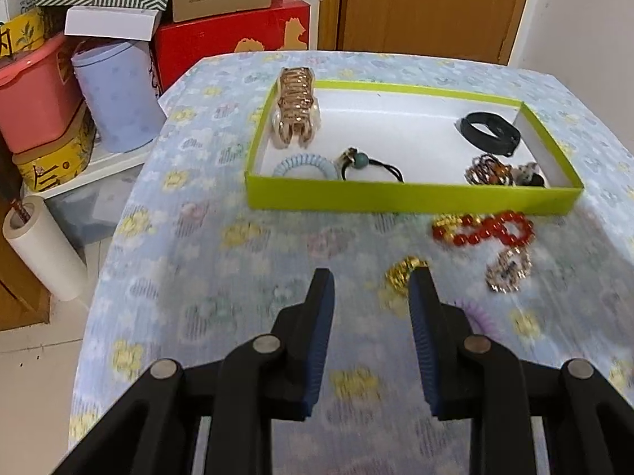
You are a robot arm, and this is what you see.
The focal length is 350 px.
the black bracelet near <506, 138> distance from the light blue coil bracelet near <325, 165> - 19.8 centimeters.
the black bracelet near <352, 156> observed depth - 28.6 centimeters.
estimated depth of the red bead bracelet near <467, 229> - 25.6 centimeters.
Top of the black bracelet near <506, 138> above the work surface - 1.9 centimeters.
